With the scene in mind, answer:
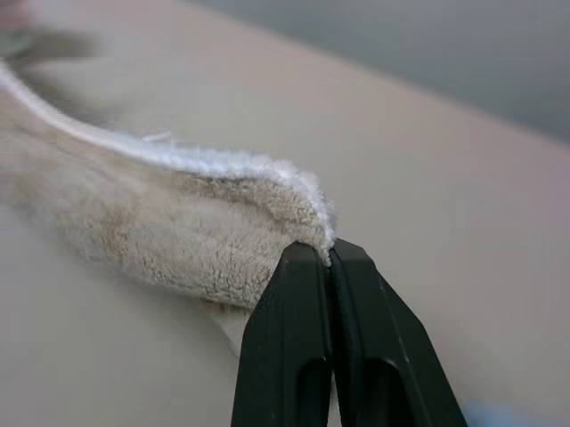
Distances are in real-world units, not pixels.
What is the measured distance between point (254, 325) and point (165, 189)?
70mm

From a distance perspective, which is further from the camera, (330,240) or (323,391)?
(330,240)

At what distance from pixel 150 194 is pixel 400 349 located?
9.4 centimetres

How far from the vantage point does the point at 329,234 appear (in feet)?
0.282

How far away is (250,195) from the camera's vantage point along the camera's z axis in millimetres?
102

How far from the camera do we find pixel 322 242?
0.085 meters

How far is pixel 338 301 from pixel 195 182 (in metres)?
0.064

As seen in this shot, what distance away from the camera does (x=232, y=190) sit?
105mm

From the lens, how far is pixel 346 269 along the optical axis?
0.245ft

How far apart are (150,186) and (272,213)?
0.050 meters

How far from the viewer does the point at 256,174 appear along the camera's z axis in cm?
9.9

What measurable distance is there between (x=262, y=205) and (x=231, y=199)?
0.041ft

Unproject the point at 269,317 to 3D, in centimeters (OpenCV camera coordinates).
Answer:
(-0.2, 2.0, 6.6)

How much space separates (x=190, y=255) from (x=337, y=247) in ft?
0.157

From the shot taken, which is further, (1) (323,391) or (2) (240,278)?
(2) (240,278)

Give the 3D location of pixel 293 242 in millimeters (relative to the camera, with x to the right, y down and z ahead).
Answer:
(3, 7, 88)

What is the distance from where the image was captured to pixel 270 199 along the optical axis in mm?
96

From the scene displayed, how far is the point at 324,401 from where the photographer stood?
0.200 feet

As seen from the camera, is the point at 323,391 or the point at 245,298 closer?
the point at 323,391

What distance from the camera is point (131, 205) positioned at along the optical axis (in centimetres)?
12.1

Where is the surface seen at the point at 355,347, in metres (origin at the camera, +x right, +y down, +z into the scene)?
(0.013, 0.023, 0.061)
